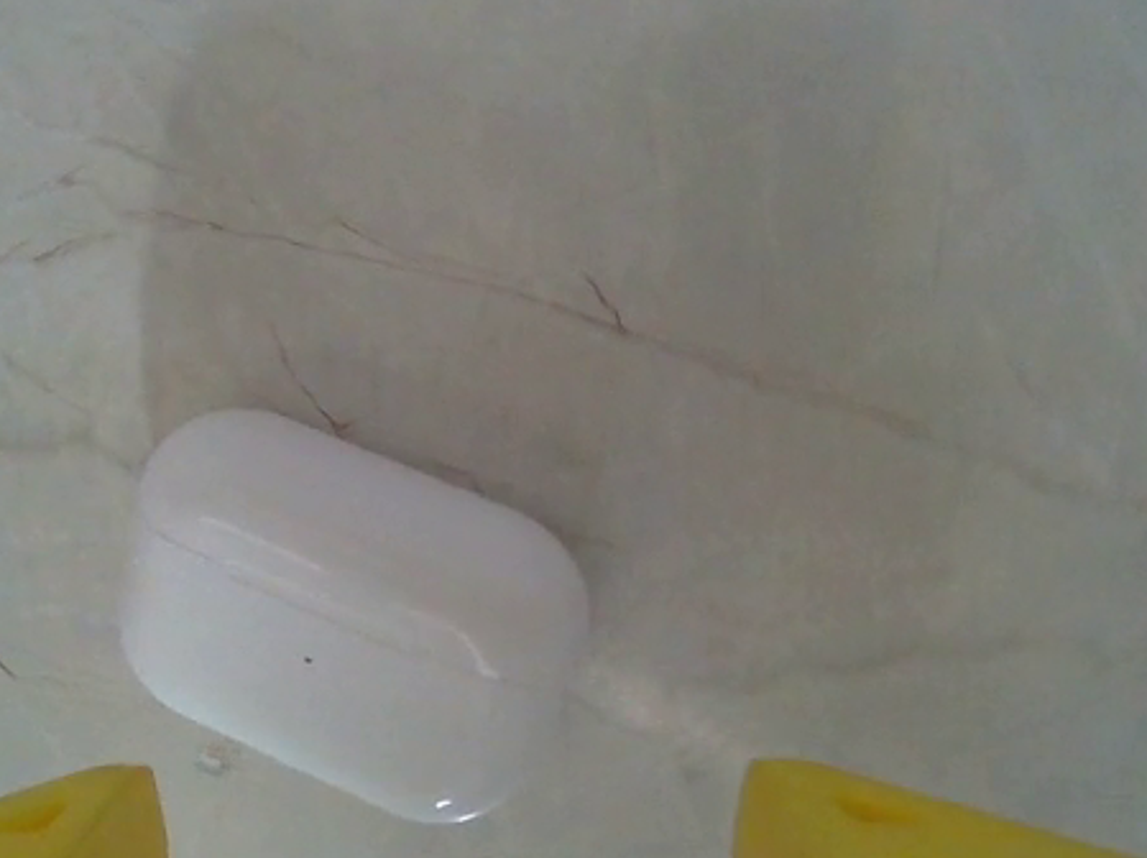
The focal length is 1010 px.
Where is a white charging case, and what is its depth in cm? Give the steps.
Position in the image: (343, 611)
Edge pixels: (139, 535), (561, 704)
Span in pixels = sqrt((561 - 139)^2 + (704 - 535)^2) = 455 px
Actual span: about 5.6 cm
Distance = focal length * actual span / span in pixels = 1010 * 5.6 / 455 = 12.4 cm
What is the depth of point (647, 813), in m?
0.139
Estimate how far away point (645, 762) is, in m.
0.136
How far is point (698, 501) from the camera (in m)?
0.124
